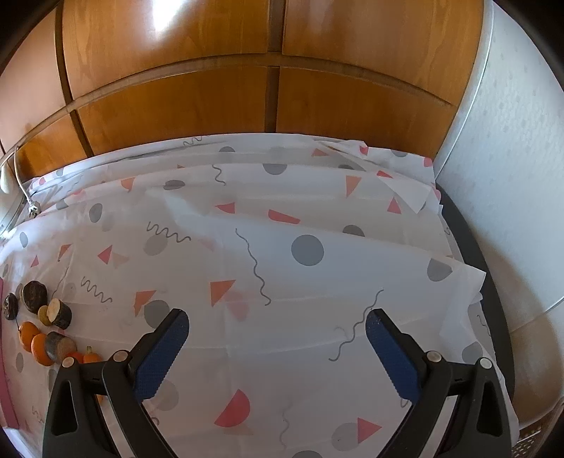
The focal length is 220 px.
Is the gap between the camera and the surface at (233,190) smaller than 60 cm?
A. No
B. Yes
B
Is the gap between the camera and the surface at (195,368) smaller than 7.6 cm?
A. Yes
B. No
B
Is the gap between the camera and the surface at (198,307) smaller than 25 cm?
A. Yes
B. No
A
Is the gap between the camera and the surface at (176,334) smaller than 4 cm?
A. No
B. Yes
A
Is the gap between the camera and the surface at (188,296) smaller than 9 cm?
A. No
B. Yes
A
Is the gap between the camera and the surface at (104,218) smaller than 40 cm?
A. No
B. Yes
B
